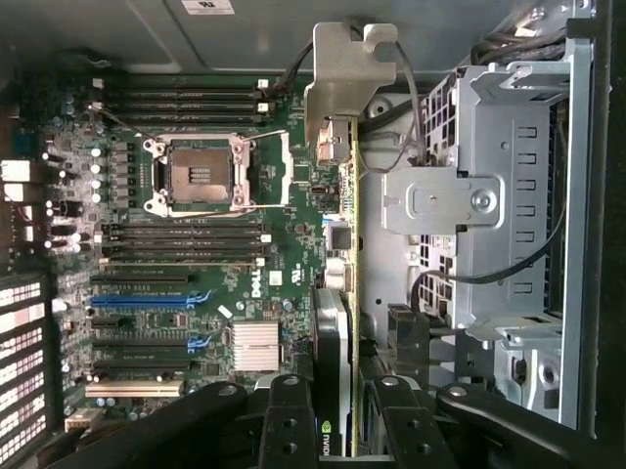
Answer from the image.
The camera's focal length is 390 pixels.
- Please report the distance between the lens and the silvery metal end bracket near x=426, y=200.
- 28.0 cm
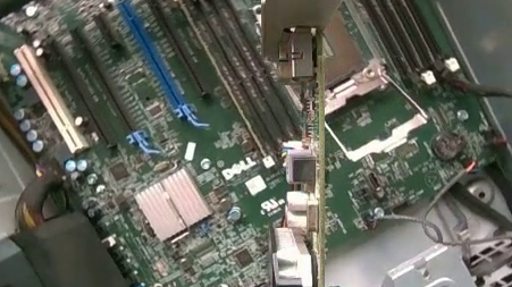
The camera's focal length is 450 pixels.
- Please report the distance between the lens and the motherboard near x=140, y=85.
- 34.4 cm
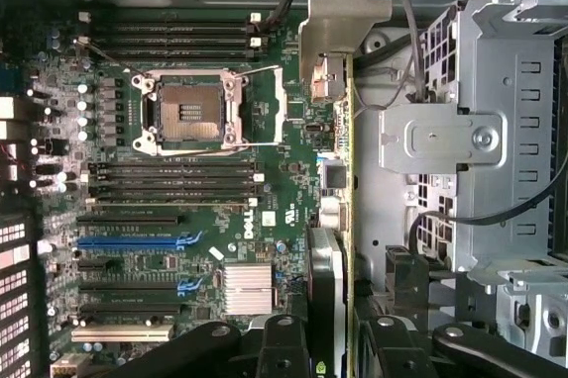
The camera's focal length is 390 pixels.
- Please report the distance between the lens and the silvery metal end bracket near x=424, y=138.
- 27.2 cm
